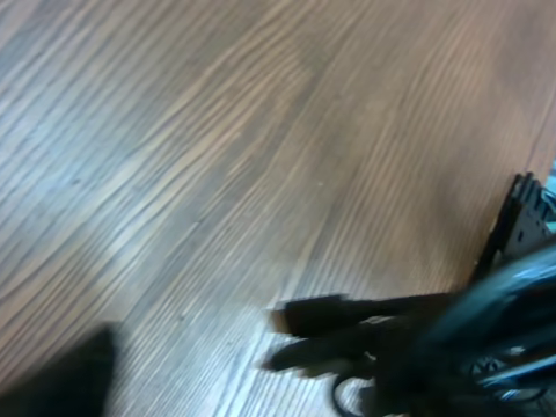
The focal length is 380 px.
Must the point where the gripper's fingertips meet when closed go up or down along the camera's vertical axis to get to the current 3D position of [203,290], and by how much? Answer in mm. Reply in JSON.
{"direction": "down", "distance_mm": 30}

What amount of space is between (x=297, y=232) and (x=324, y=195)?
46 mm

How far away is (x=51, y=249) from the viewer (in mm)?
243

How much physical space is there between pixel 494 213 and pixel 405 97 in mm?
191

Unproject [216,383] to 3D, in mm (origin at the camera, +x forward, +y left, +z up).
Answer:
(291, 49, -137)

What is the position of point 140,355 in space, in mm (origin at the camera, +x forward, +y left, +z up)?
(266, 99, -106)

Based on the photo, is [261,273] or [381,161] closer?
[261,273]

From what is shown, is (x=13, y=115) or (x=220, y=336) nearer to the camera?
(x=13, y=115)

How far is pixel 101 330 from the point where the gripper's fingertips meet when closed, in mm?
204

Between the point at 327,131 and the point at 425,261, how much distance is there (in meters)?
0.180

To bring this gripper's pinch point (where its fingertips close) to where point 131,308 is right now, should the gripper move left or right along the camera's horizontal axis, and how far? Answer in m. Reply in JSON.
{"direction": "left", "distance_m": 0.100}

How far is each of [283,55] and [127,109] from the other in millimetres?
150

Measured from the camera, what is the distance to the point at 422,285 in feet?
1.335

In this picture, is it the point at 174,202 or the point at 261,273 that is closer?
the point at 174,202

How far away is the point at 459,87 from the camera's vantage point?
460 mm

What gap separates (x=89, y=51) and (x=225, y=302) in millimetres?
213

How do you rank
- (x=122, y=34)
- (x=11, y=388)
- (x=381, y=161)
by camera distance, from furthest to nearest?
(x=381, y=161) → (x=122, y=34) → (x=11, y=388)

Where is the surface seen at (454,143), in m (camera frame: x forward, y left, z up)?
(0.449, -0.207, 0.077)

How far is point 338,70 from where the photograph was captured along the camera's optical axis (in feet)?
1.223

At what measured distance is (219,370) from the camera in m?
0.294

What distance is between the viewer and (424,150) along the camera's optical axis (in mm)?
423

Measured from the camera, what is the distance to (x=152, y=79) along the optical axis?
0.931ft

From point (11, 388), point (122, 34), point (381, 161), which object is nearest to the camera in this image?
point (11, 388)

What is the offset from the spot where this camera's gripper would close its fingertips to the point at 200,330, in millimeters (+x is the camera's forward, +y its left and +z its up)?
(193, 55, -61)

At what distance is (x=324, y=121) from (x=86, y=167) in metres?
0.213

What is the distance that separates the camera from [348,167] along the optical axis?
1.214 feet

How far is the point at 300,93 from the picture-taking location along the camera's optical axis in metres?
0.349
